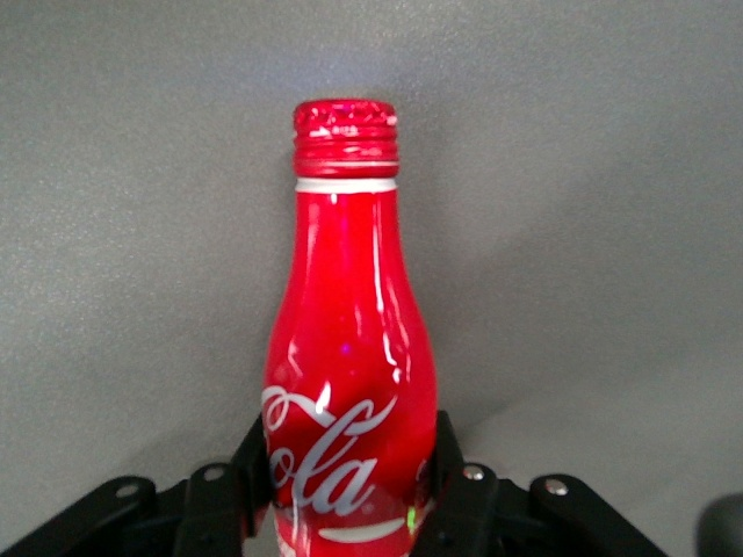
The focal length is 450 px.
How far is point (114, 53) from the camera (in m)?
0.131
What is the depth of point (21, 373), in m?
0.148
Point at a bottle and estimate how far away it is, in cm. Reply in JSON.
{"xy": [350, 383], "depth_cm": 10.7}
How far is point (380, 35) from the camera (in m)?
0.138
